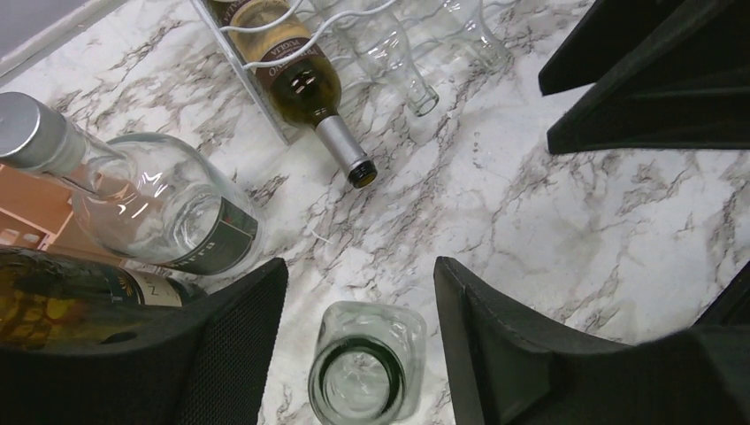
Input: Reading across the image the way English is read, which one comes earlier, the silver cap at (32, 124) or the wine bottle at (301, 83)?
a. the wine bottle
b. the silver cap
Output: b
Input: In the camera's view, should the gripper head right or left to get from the silver cap at (32, 124) to the wine bottle at (301, 83)?
a. right
b. left
Output: a
Input: Which of the wine bottle at (301, 83) or the silver cap at (32, 124) would a ball rolled straight from the camera at constant speed take longer to hit, if aimed at each in turn?
a. the wine bottle
b. the silver cap
Output: a
